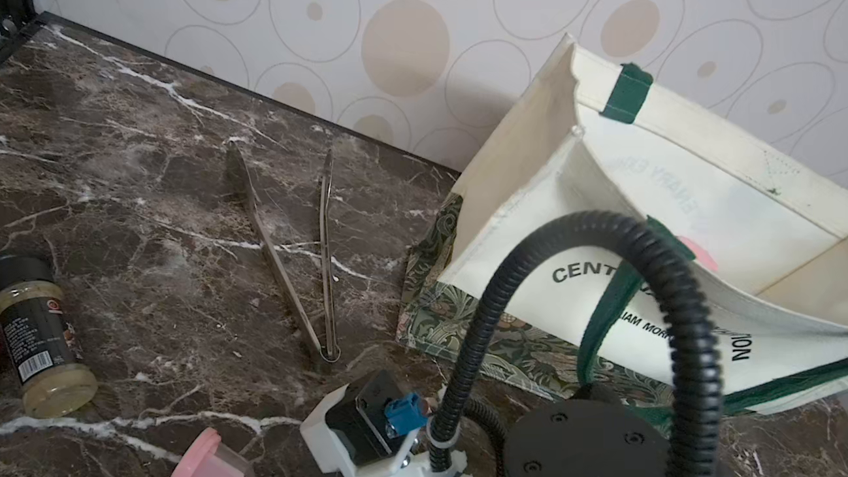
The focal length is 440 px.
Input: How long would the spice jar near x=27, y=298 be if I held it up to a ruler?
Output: about 111 mm
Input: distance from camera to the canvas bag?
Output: about 263 mm
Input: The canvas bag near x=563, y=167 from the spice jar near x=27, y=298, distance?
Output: about 347 mm
